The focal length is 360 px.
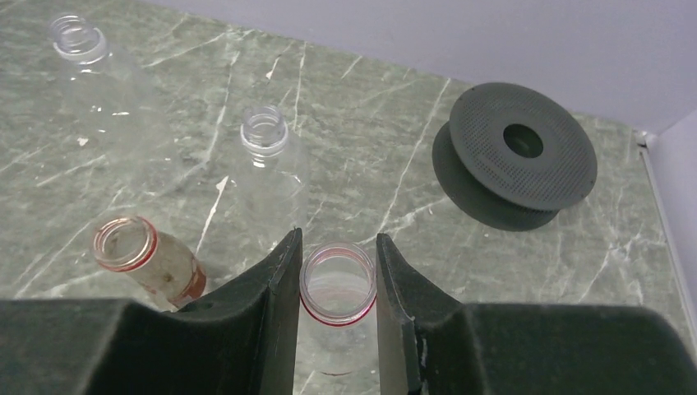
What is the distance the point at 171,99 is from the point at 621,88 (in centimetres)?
67.3

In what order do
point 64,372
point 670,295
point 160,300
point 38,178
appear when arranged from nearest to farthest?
point 64,372, point 160,300, point 38,178, point 670,295

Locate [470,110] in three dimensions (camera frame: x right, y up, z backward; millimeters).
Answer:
(151, 111, -466)

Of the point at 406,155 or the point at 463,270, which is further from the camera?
the point at 406,155

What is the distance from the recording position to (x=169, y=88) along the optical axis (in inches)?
19.20

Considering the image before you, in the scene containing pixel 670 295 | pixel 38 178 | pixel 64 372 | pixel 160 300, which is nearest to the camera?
pixel 64 372

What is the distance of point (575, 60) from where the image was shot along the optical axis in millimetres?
529

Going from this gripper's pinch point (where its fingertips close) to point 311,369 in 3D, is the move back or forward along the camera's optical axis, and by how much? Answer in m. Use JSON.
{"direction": "forward", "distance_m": 0.201}

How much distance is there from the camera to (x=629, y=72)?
53.0cm

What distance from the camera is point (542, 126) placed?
474 mm

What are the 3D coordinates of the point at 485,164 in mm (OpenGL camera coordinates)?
(156, 37, -426)

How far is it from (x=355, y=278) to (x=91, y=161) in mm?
417

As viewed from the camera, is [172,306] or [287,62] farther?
[287,62]

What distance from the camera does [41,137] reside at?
0.422 m

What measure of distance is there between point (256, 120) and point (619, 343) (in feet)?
0.764

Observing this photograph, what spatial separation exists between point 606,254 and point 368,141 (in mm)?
354

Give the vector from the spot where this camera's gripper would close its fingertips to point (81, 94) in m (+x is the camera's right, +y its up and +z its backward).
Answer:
(-0.206, 0.097, -0.125)

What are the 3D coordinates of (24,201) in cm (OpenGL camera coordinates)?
(-36.0, -0.6, -38.4)

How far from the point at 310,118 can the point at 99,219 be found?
0.279 m

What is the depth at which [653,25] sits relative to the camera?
46.9 cm

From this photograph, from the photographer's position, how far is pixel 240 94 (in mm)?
502

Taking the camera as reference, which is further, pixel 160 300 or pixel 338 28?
pixel 338 28

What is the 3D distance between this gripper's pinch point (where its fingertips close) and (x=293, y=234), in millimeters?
21

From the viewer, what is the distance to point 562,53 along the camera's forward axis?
52.5cm

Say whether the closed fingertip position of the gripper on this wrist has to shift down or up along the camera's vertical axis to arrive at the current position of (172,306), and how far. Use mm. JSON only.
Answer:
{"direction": "down", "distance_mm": 82}

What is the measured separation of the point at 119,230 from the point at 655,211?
0.670 metres

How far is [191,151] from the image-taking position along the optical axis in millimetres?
447
